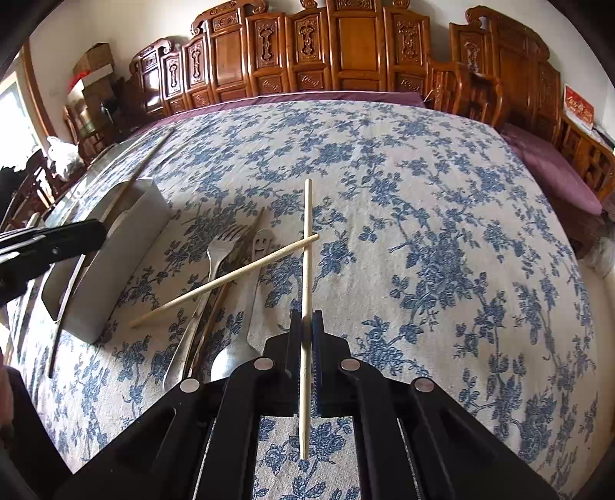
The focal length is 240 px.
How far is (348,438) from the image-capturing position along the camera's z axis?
114mm

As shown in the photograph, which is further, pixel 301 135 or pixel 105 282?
pixel 301 135

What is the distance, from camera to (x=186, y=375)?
0.475ft

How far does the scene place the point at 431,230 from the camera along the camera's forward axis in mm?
202

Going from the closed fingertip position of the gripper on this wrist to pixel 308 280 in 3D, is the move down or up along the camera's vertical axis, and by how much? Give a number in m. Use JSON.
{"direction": "up", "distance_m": 0.025}

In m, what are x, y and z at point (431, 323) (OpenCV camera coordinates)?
(0.092, 0.047, 0.151)

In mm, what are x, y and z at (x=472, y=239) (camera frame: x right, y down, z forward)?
(163, -20, 191)

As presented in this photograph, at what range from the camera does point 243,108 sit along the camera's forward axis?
520 millimetres

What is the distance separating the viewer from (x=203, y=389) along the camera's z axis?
65 millimetres

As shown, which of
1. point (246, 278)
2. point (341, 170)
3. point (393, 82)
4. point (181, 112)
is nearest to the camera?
point (246, 278)

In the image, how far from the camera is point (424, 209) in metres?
0.221

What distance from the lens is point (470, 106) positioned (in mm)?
414

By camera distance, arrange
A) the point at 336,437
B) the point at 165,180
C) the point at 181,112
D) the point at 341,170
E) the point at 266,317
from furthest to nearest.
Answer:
the point at 181,112 → the point at 165,180 → the point at 341,170 → the point at 266,317 → the point at 336,437

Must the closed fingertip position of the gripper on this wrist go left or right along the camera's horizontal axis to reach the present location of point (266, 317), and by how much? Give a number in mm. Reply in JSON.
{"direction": "left", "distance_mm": 31}

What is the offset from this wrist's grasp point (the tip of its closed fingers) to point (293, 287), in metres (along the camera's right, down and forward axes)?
(-0.011, -0.015, 0.056)

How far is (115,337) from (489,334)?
335 mm

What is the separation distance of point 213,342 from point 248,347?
0.037 metres

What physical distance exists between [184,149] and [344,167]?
348 mm

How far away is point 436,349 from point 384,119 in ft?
1.332

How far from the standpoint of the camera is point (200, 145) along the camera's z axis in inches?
15.75

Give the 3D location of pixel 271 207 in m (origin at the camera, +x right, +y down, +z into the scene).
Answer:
(-0.037, -0.056, 0.248)

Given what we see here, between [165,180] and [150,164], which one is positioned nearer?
[165,180]

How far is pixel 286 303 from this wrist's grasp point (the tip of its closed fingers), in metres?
0.051

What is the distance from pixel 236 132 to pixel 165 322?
0.389m

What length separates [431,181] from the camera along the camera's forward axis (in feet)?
0.815

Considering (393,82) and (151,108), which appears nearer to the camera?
(393,82)

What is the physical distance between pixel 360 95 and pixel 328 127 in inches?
27.04
